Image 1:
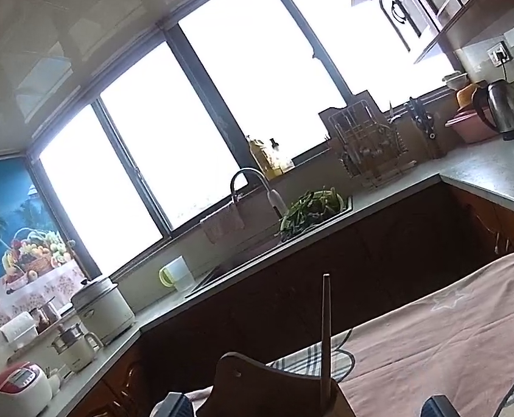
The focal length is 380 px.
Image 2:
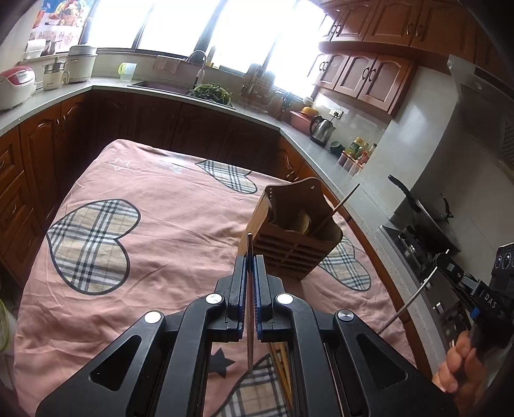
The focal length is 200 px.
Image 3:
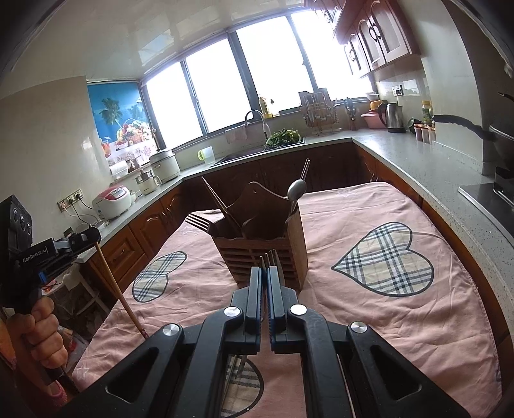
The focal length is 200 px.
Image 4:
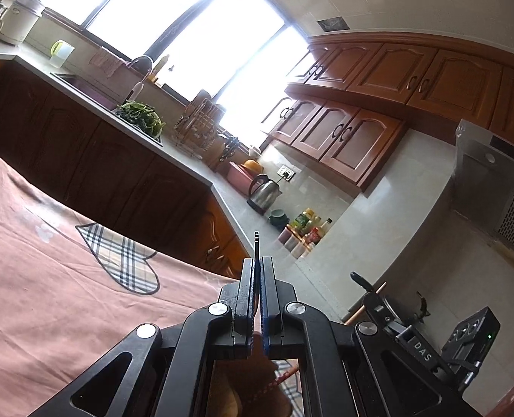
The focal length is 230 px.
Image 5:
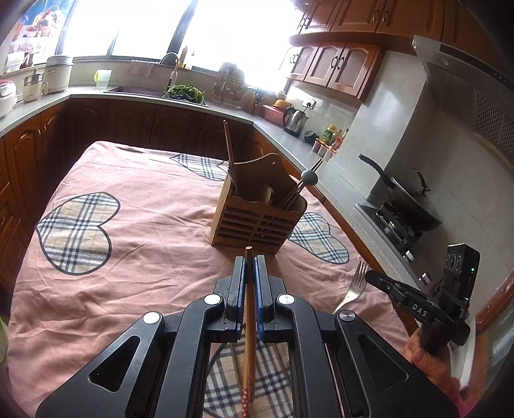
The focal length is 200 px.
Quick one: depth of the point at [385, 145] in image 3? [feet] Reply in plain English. It's about 2.6 feet away.
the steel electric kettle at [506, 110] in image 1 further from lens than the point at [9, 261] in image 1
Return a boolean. False
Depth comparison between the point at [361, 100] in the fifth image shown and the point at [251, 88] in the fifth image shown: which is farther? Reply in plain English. It's the point at [251, 88] in the fifth image shown.
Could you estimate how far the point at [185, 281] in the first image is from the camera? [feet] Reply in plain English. Maybe 6.3 feet.
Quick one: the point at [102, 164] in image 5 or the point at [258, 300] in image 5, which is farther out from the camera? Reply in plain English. The point at [102, 164] in image 5 is further.
